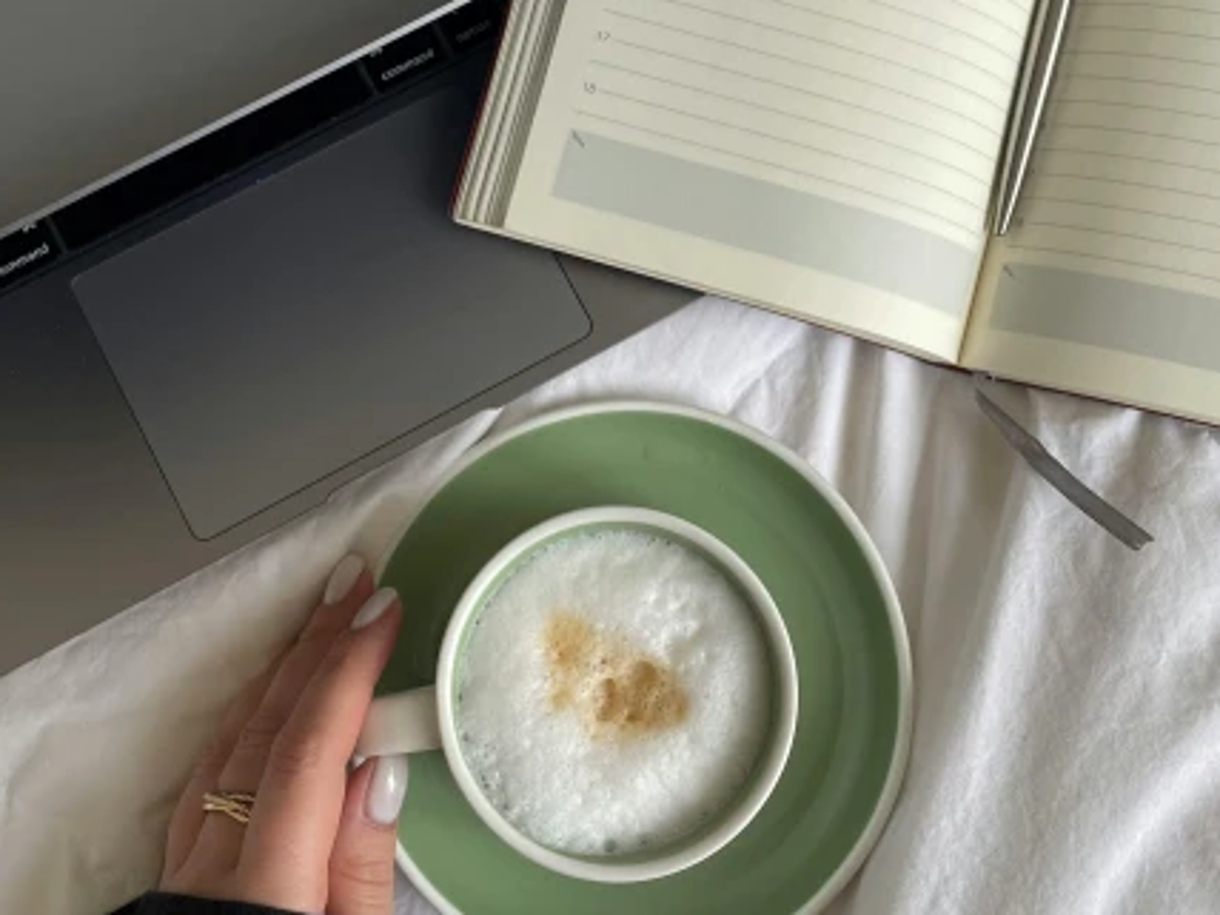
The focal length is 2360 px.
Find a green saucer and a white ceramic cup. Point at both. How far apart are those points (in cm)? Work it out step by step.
Green saucer: at (828, 696), depth ≈ 63.7 cm
White ceramic cup: at (440, 708), depth ≈ 58.6 cm
Difference in the image plane ≈ 10.0 cm
Depth difference = 63.7 − 58.6 = 5.1 cm
Total distance = √(difference in the image plane² + depth difference²) = √(10.0² + 5.1²) = 11.2 cm
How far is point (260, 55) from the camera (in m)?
0.546
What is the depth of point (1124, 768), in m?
0.626
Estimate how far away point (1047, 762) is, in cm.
63.0
